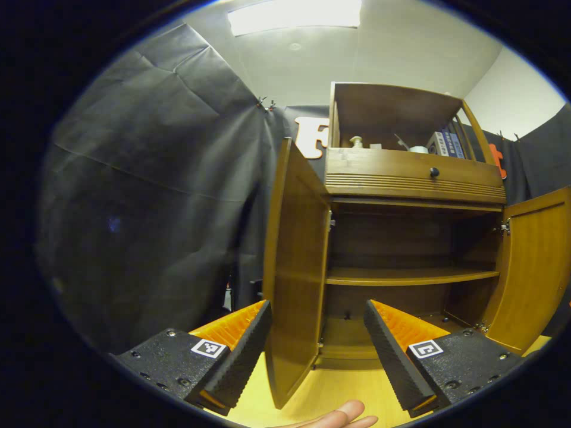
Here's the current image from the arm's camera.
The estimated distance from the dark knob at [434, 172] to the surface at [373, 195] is 6.5 inches.
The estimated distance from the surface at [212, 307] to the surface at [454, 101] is 50.9 inches.
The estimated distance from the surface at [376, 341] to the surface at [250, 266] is 27.4 inches.
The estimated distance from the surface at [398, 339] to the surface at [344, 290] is 25.2 inches.
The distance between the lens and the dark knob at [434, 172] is 12.7 inches.
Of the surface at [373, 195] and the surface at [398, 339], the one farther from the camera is the surface at [373, 195].
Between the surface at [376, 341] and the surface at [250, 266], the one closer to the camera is the surface at [376, 341].
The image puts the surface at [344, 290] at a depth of 25.1 inches.
